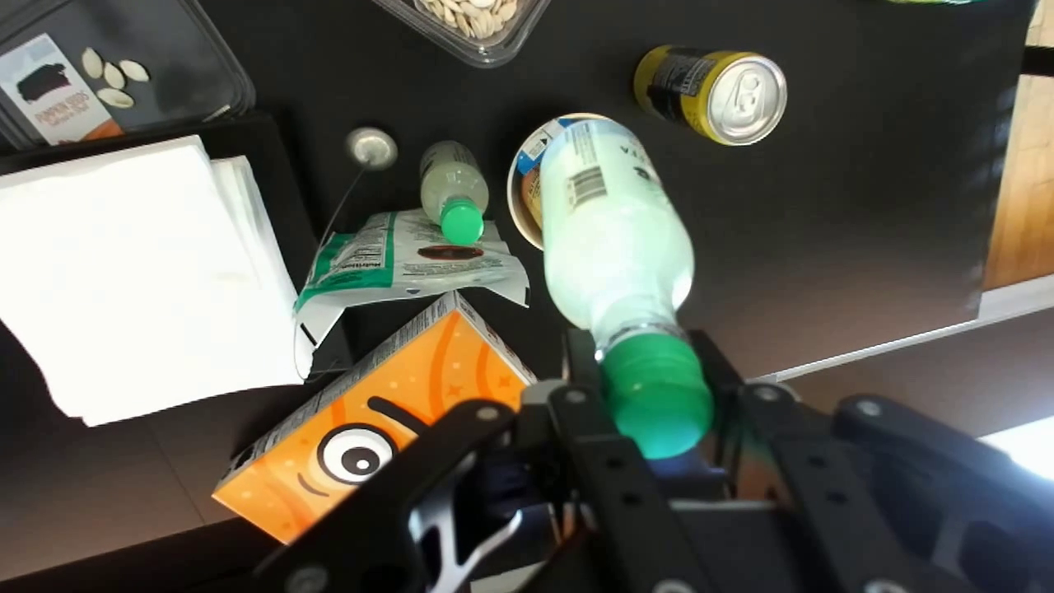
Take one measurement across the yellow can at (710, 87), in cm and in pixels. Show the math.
Real span: about 5.4 cm
Opposite edges: (706, 136), (713, 52)
Span in pixels = sqrt((713 - 706)^2 + (136 - 52)^2) = 84 px
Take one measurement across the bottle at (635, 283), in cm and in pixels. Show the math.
Real span: about 4.6 cm
Opposite edges: (568, 318), (692, 255)
Span in pixels = sqrt((692 - 568)^2 + (318 - 255)^2) = 139 px
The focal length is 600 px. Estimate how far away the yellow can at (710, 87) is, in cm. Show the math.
Depth = focal length * real span / span in pixels = 600 * 5.4 / 84 = 38.6 cm
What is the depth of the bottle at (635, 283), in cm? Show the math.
Depth = focal length * real span / span in pixels = 600 * 4.6 / 139 = 19.9 cm
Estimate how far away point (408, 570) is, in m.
0.084
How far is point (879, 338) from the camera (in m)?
0.683
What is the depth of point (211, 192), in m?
0.401
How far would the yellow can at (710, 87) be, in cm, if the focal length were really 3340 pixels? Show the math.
Depth = focal length * real span / span in pixels = 3340 * 5.4 / 84 = 214.7 cm
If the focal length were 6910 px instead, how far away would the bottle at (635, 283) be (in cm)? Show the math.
Depth = focal length * real span / span in pixels = 6910 * 4.6 / 139 = 228.7 cm
